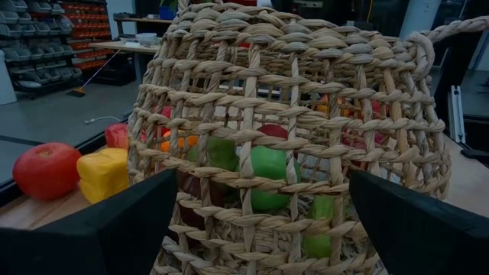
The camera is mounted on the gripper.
Input: What distance lies between the tomato at (x=48, y=169) and the tips of the gripper? Tell me briefly.
Output: I estimate 34.2 cm.
